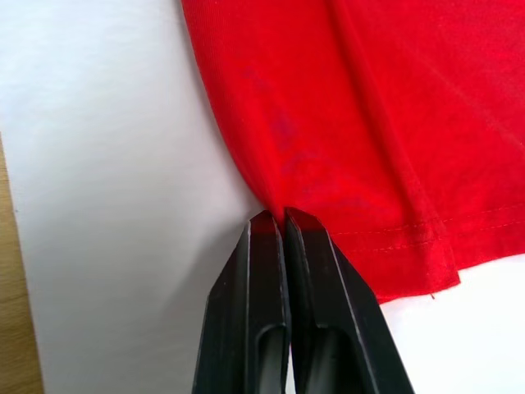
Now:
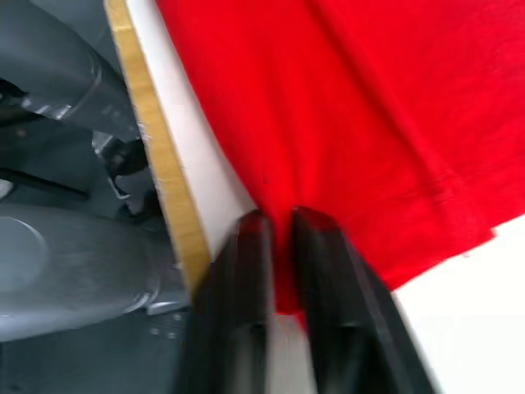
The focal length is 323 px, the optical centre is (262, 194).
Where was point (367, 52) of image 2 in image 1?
[256, 87]
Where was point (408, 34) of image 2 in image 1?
[305, 74]
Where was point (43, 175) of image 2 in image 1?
out of view
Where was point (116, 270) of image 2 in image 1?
out of view
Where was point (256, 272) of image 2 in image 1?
on the gripper
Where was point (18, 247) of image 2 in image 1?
out of view
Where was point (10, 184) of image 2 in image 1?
out of view
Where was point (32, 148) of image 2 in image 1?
out of view
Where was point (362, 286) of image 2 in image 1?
on the gripper
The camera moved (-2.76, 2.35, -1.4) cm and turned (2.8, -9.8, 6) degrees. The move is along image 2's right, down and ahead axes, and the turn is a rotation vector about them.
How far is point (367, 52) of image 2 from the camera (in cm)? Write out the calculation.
Same point in image 1: (256, 87)
Lens distortion: small
Corrected for the turn = (256, 87) rotated by (-2.8, 9.8, -6) degrees = (301, 102)
Shift in x = 301 − 367 = -66 px
Pixels from centre = 301 − 262 = 39 px
Depth = (focal length × move right − pixels from centre × move ahead) ÷ shift = (323 × (-2.76) − 39 × (-1.4)) ÷ (-66) = (-891.48 − (-54.6)) ÷ (-66) = -836.88 ÷ (-66) = 12.7 cm
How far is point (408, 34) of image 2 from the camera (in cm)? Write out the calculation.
Same point in image 1: (305, 74)
Lens distortion: small
Corrected for the turn = (305, 74) rotated by (-2.8, 9.8, -6) degrees = (349, 81)
Shift in x = 349 − 408 = -59 px
Pixels from centre = 349 − 262 = 87 px
Depth = (focal length × move right − pixels from centre × move ahead) ÷ shift = (323 × (-2.76) − 87 × (-1.4)) ÷ (-59) = (-891.48 − (-121.8)) ÷ (-59) = -769.68 ÷ (-59) = 13.0 cm
